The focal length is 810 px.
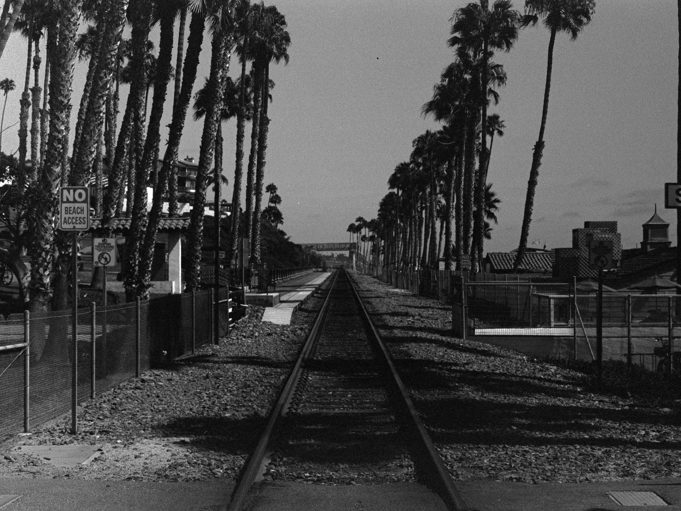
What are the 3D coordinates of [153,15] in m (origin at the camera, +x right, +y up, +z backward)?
(-5.73, 7.36, -24.88)

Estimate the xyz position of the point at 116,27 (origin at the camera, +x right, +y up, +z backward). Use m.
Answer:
(-5.28, 5.37, -19.09)

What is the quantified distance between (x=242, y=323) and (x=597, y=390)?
17.2 metres

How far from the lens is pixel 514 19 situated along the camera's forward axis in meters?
44.3

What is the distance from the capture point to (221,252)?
37.5 meters

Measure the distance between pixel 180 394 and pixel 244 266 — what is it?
884 inches

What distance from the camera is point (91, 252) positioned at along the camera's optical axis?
49.3 m

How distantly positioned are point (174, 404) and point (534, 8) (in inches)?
1407

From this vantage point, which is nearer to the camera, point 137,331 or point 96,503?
point 96,503

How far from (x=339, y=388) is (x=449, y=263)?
4205cm

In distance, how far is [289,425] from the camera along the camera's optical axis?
1123 cm

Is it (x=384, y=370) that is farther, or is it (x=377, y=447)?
(x=384, y=370)

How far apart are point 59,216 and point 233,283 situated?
3714 cm

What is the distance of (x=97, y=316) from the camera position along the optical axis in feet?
43.7

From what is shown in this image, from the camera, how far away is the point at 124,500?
7521 millimetres

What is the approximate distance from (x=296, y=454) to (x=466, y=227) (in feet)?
130

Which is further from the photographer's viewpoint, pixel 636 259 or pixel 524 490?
pixel 636 259

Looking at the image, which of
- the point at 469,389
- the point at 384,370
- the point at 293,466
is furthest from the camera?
the point at 384,370

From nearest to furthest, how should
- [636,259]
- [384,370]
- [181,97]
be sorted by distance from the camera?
1. [384,370]
2. [181,97]
3. [636,259]

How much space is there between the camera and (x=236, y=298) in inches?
1284

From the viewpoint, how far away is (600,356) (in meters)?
15.7

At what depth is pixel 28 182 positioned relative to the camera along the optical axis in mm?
23413

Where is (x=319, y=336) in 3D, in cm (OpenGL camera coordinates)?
(-69, -262, -2640)
